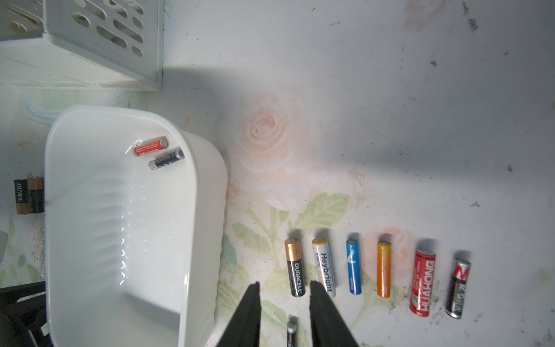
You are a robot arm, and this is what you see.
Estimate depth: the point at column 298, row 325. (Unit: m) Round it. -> Estimated at 0.19 metres.
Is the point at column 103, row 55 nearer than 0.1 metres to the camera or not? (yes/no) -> No.
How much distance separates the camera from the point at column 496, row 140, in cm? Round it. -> I'd say 14 centimetres.
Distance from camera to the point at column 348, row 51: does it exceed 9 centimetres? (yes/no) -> Yes.
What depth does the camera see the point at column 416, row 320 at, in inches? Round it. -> About 7 inches from the camera.
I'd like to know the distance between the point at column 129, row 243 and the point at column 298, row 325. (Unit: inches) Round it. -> Around 9 inches.
